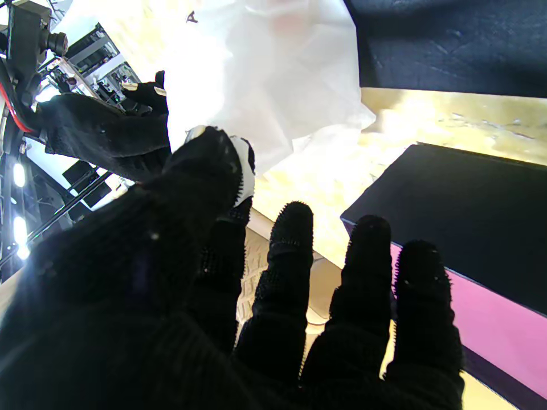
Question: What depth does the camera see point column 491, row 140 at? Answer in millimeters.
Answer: Somewhere near 180 millimeters.

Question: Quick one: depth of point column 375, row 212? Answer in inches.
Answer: Somewhere near 7.5 inches.

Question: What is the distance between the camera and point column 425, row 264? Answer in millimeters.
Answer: Its depth is about 115 millimeters.

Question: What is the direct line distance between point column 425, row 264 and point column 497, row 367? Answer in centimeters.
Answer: It comes to 16.0 centimeters.

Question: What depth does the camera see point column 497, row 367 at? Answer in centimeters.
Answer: Looks like 21.3 centimeters.

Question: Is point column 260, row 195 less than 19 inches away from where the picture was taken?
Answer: no

